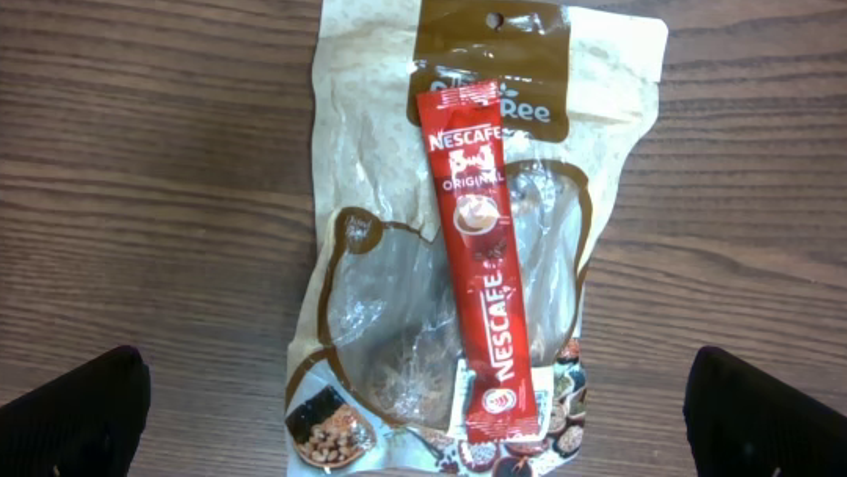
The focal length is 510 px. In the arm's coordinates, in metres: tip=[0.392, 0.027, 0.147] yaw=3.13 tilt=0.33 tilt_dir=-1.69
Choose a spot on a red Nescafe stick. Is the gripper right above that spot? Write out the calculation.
Red Nescafe stick: pixel (460, 110)
Spot straight below the gripper: (395, 233)
Offset right in the picture ≈ 0.026 m
Offset up in the picture ≈ 0.052 m
Picture right, in the arm's axes = (cos(yaw), sin(yaw)) = (cos(3.13), sin(3.13)) = (-1.000, 0.012)
Picture up, in the arm's axes = (-sin(yaw), cos(yaw)) = (-0.012, -1.000)
Move = offset right × picture right + offset up × picture up = 0.026 × (-1.000, 0.012) + 0.052 × (-0.012, -1.000) = (-0.027, -0.052) m
New position = tip + move = (0.392, 0.027) + (-0.027, -0.052) = (0.365, -0.025) m
Length of the move = √((-0.027)² + (-0.052)²) = 0.059 m
Lined up (within 0.02 m)? 0.059 ≥ 0.02, so no
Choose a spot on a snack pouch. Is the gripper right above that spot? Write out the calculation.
Snack pouch: pixel (380, 397)
Spot straight below the gripper: (395, 233)
Offset right in the picture ≈ -0.006 m
Offset up in the picture ≈ -0.076 m
Picture right, in the arm's axes = (cos(yaw), sin(yaw)) = (cos(3.13), sin(3.13)) = (-1.000, 0.012)
Picture up, in the arm's axes = (-sin(yaw), cos(yaw)) = (-0.012, -1.000)
Move = offset right × picture right + offset up × picture up = -0.006 × (-1.000, 0.012) + (-0.076) × (-0.012, -1.000) = (0.007, 0.076) m
New position = tip + move = (0.392, 0.027) + (0.007, 0.076) = (0.399, 0.103) m
Length of the move = √(0.007² + 0.076²) = 0.076 m
Lined up (within 0.02 m)? 0.076 ≥ 0.02, so no
